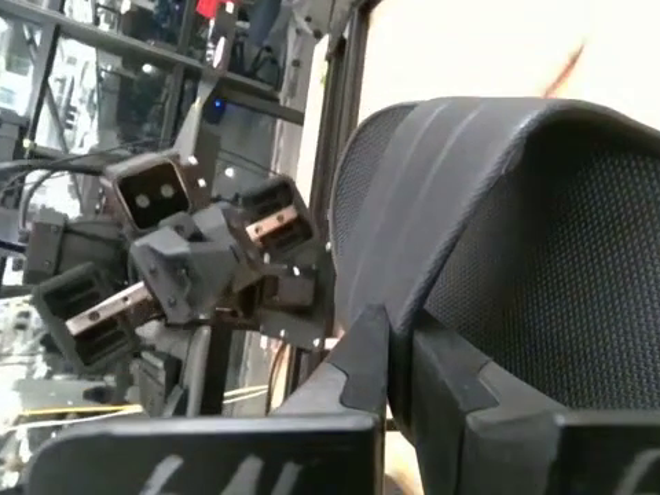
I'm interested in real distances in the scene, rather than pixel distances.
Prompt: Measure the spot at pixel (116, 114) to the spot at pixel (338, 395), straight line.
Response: Straight line: 3996 mm.

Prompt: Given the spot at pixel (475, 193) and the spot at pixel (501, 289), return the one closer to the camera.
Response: The spot at pixel (475, 193) is closest.

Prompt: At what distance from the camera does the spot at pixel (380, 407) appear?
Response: That's 60 mm.

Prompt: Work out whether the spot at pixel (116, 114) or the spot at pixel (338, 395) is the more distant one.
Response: I'd go with the spot at pixel (116, 114).

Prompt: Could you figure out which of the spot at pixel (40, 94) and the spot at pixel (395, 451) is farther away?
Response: The spot at pixel (40, 94) is more distant.

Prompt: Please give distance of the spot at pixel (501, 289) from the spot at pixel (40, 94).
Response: Roughly 3992 mm.

